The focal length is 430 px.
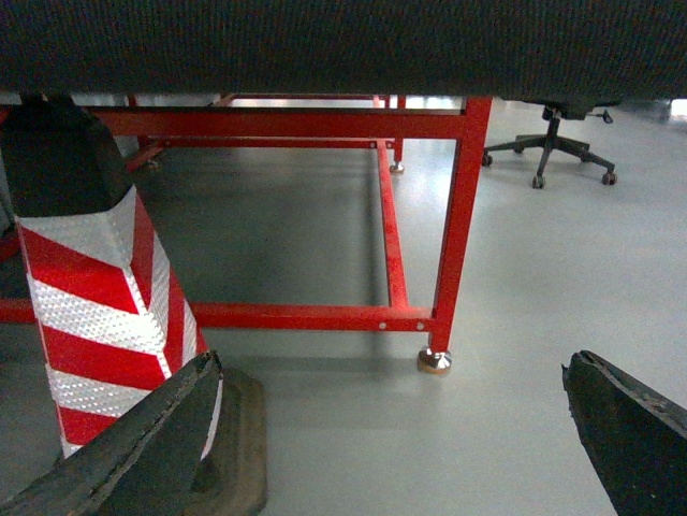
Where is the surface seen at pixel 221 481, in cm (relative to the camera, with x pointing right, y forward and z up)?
(-21.5, 70.5, -35.3)

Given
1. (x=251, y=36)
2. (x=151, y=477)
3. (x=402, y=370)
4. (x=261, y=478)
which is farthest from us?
(x=402, y=370)

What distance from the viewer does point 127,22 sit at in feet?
0.36

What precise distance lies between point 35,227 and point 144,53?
1.554 feet

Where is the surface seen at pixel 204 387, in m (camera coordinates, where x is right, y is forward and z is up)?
(-0.031, 0.089, -0.025)

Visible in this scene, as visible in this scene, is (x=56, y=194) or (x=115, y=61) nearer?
(x=115, y=61)

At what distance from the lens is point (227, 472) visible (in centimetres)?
72.3

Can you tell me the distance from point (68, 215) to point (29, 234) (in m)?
0.05

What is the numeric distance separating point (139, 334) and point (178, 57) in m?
0.52

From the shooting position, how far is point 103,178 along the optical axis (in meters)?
0.49

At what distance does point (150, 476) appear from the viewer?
0.233 feet

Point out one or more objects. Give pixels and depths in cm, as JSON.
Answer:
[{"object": "office chair", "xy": [553, 145], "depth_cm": 206.4}]

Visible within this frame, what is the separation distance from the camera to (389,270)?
1.06 meters

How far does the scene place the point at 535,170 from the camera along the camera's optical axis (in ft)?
7.04

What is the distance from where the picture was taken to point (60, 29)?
113 mm

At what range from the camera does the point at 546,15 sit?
0.342 ft

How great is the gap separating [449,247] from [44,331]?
0.64m

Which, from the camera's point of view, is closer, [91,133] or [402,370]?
[91,133]
